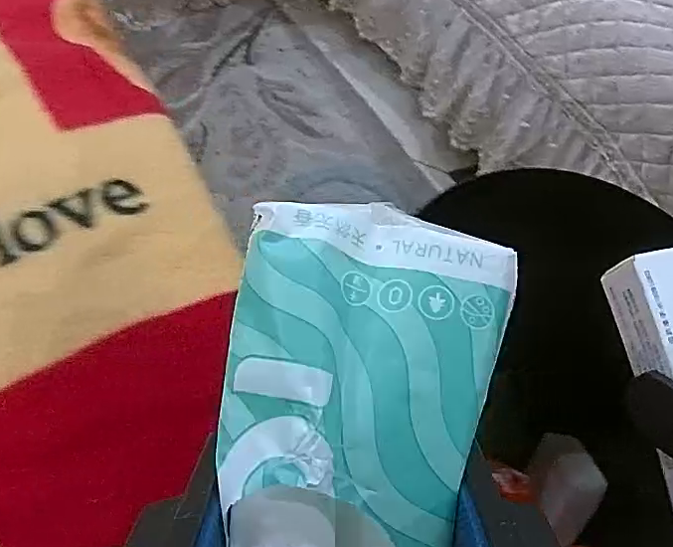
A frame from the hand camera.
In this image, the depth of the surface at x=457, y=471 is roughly 9.9 cm.
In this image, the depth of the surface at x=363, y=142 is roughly 94.4 cm.
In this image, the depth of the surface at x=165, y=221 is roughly 19.4 cm.
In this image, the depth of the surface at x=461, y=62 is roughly 82.1 cm.
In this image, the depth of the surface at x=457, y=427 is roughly 10.0 cm.
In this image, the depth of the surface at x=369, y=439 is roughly 9.8 cm.
